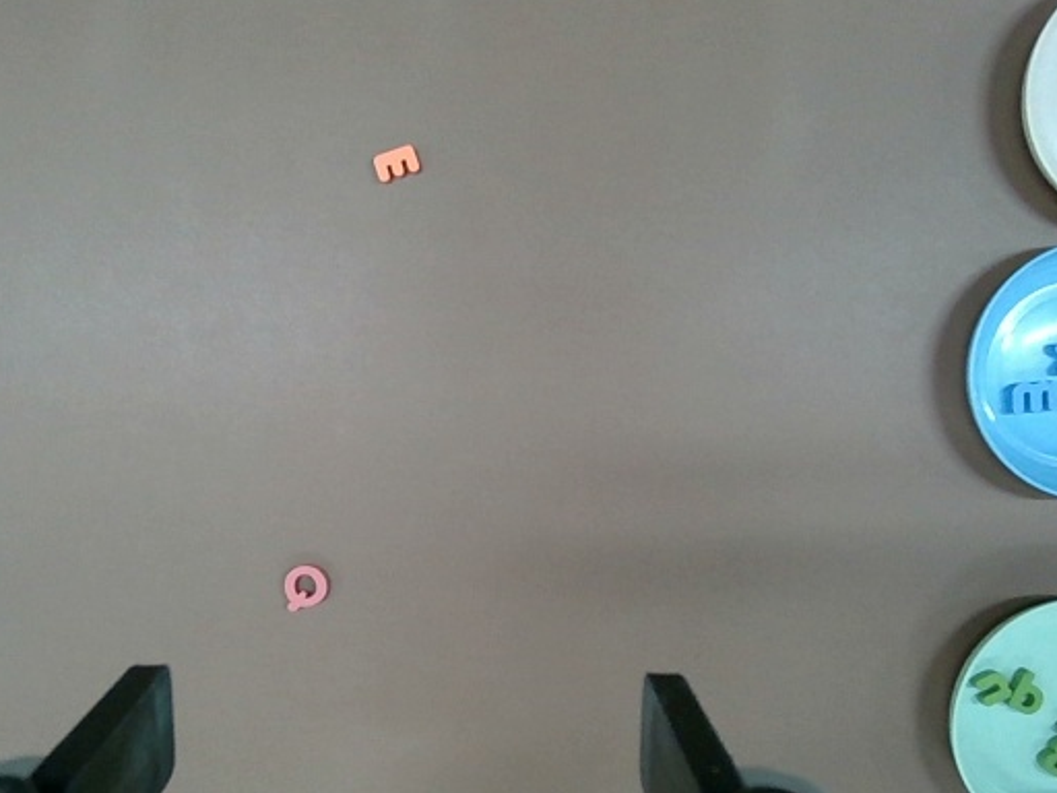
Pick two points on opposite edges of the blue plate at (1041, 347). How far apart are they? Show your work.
True span ~ 17.6 cm
Opposite edges: (1039, 257), (1039, 488)
Span in pixels = 488 - 257 = 231 px
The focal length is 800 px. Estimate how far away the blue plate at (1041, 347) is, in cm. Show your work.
Depth = focal length * true span / span in pixels = 800 * 17.6 / 231 = 61.0 cm
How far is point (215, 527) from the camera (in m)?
0.626
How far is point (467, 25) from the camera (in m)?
0.608
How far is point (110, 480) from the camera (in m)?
0.623
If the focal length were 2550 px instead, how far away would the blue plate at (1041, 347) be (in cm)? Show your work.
Depth = focal length * true span / span in pixels = 2550 * 17.6 / 231 = 194.3 cm
